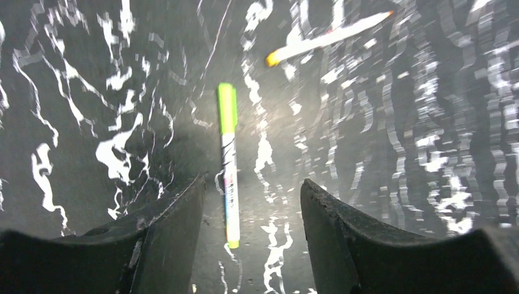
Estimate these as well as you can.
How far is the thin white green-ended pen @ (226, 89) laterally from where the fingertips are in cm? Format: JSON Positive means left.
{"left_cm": 2.3}
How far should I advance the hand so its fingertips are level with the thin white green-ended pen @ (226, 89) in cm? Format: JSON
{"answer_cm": 10.0}
